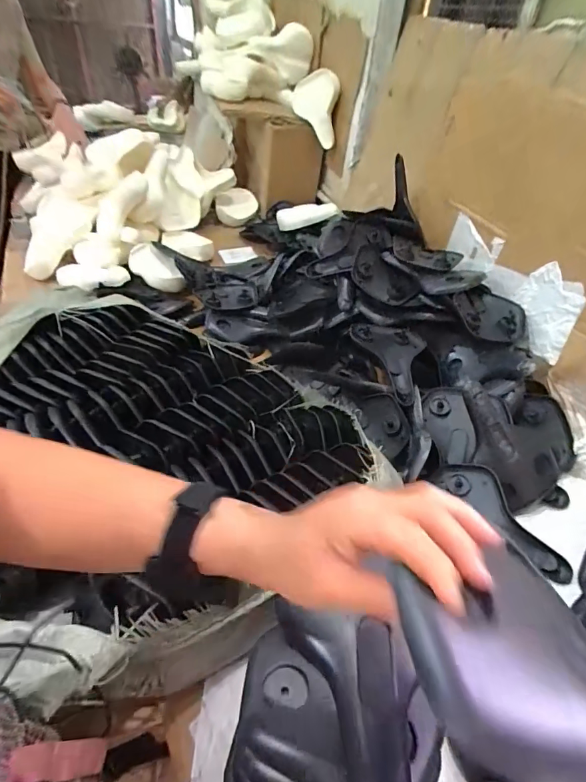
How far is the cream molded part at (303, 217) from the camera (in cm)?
160.4
